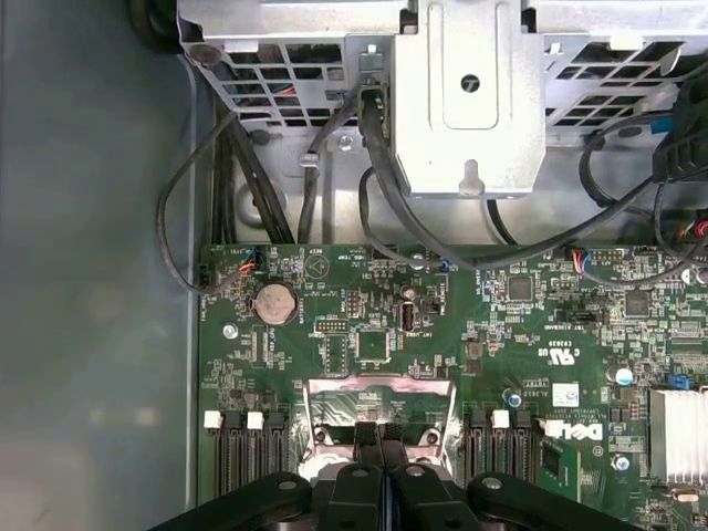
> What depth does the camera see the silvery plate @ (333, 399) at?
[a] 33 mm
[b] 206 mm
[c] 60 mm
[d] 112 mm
b
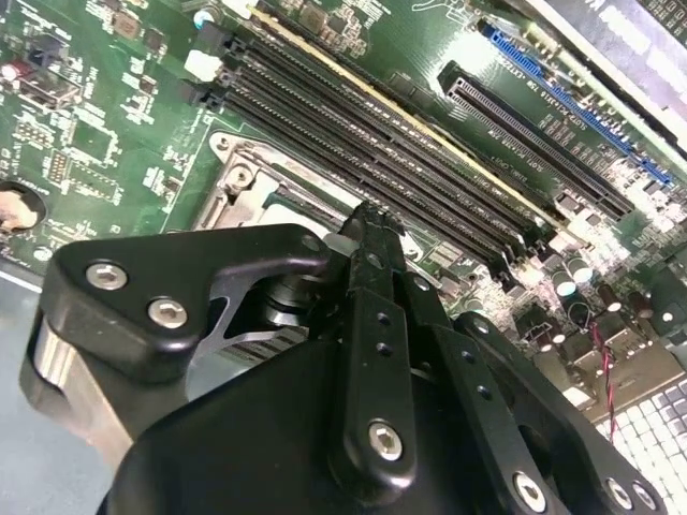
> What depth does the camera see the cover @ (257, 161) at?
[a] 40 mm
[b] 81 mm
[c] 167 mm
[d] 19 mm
c
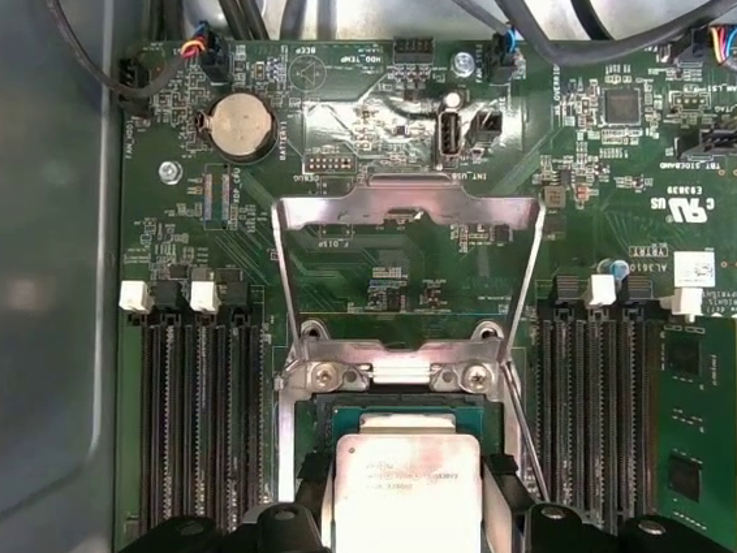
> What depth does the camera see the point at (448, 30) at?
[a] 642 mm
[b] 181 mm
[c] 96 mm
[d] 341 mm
b
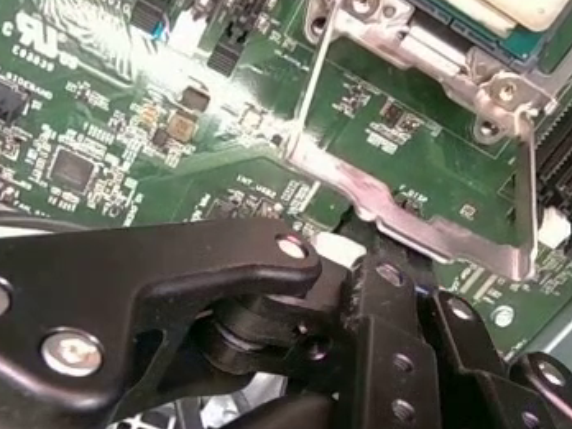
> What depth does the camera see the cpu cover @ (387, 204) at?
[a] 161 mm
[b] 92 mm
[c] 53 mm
a
